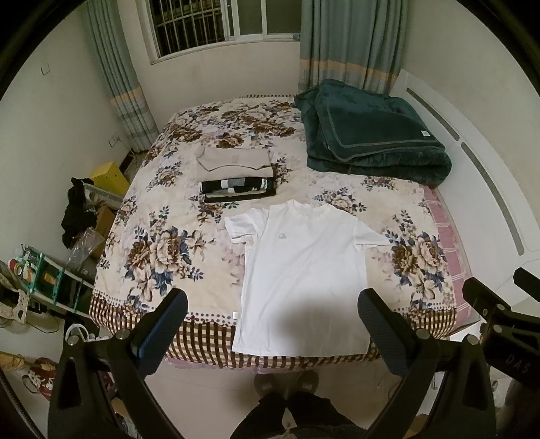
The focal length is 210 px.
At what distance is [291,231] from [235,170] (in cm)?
32.9

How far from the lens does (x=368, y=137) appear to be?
2.721 feet

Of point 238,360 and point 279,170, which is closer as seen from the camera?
point 238,360

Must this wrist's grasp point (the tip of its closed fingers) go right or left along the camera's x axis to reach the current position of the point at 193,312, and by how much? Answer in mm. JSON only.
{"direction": "left", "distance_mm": 277}

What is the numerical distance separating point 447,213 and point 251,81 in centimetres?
183.1

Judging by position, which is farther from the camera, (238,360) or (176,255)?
(176,255)

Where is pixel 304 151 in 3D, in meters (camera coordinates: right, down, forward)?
(0.184, -0.424, 1.066)

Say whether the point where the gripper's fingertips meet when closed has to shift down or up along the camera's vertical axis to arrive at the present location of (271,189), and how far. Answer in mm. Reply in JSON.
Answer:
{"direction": "up", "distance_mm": 213}

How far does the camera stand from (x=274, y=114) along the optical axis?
1271mm

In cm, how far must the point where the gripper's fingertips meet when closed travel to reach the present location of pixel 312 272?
63.3

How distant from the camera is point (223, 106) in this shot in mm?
1392

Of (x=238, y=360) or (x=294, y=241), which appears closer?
(x=238, y=360)

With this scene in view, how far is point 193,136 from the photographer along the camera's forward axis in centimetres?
121.1

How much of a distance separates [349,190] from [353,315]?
1.892 feet

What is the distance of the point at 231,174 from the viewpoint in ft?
2.561

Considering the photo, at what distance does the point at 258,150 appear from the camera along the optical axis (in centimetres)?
83.7

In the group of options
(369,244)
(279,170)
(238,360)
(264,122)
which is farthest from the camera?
(264,122)

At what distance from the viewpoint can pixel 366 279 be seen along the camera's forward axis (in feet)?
2.324

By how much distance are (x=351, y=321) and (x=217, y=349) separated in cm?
47.4

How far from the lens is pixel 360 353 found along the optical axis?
1.913 feet

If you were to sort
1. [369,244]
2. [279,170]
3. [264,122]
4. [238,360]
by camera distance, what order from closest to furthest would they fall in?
[238,360] < [369,244] < [279,170] < [264,122]

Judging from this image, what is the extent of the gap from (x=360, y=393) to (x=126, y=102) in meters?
3.005

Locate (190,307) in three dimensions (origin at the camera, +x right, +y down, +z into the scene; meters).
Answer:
(-0.292, 0.284, 0.678)

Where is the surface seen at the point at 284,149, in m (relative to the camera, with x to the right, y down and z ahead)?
(0.071, -0.441, 1.083)

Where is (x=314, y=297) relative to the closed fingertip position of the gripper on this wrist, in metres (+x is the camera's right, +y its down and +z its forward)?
(0.152, 0.199, 0.555)

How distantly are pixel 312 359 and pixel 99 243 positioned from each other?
1.557 meters

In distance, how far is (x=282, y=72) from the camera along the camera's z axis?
142.9cm
